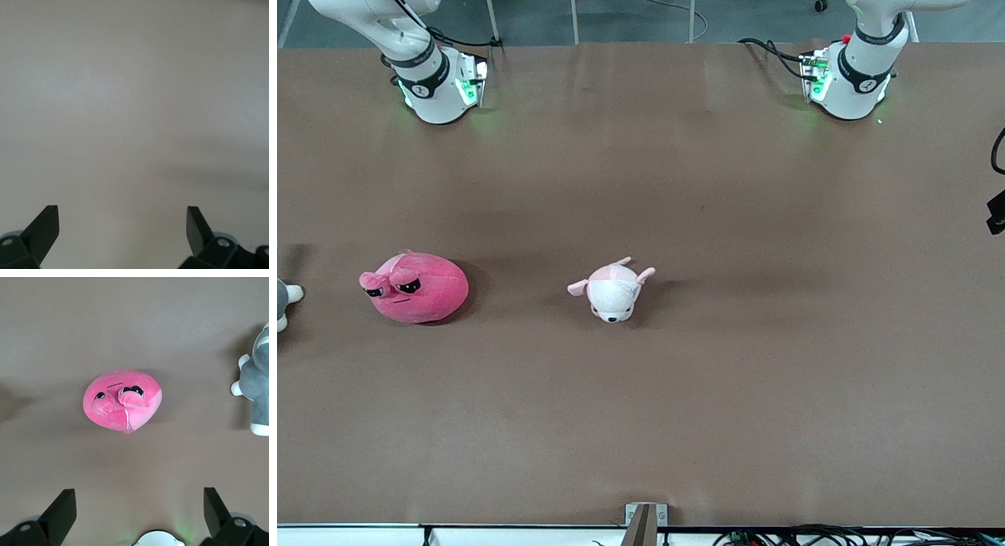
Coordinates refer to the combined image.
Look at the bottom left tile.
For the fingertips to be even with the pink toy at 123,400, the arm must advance 0.266 m.
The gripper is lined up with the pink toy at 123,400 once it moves 0.048 m to the left and 0.052 m up.
